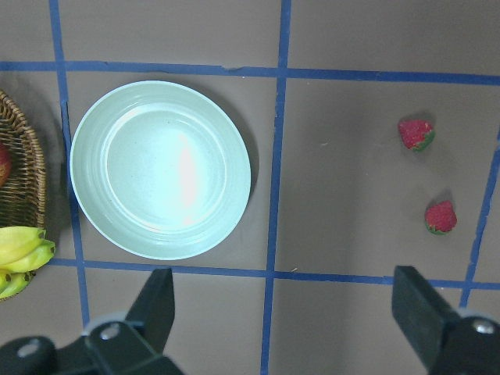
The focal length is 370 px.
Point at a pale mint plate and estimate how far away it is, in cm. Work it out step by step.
Position in the image: (160, 166)
Edges: (70, 170), (249, 170)
Apparent span = 249 - 70 = 179 px
True span ≈ 19.3 cm
Depth = focal length · true span / apparent span = 370 · 19.3 / 179 = 39.9 cm
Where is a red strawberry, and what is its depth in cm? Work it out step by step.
Position in the image: (440, 216)
Edges: (426, 224), (454, 213)
Apparent span = √((454 - 426)² + (224 - 213)²) = 30 px
True span ≈ 3.1 cm
Depth = focal length · true span / apparent span = 370 · 3.1 / 30 = 38.2 cm
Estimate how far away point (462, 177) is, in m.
0.40
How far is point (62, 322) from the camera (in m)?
0.48
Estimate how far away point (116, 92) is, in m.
0.37
